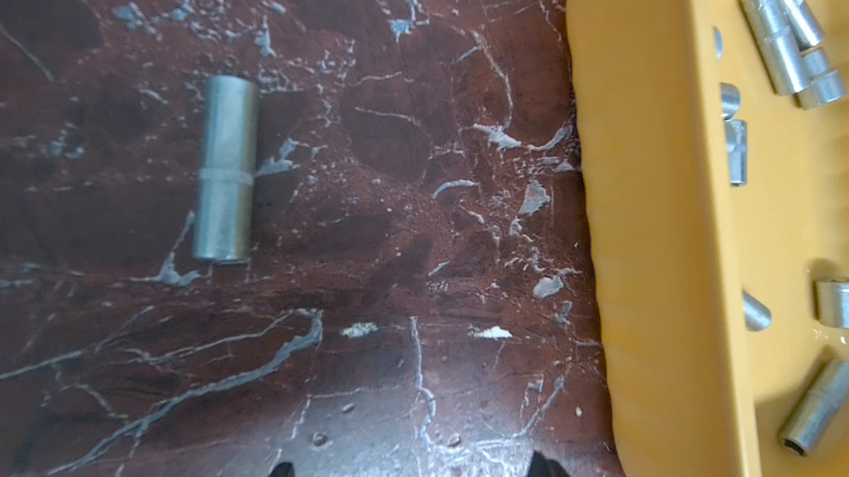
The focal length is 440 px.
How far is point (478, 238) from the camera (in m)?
0.158
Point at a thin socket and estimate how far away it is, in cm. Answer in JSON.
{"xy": [826, 397], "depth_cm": 19.7}
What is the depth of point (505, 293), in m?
0.161
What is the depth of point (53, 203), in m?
0.120
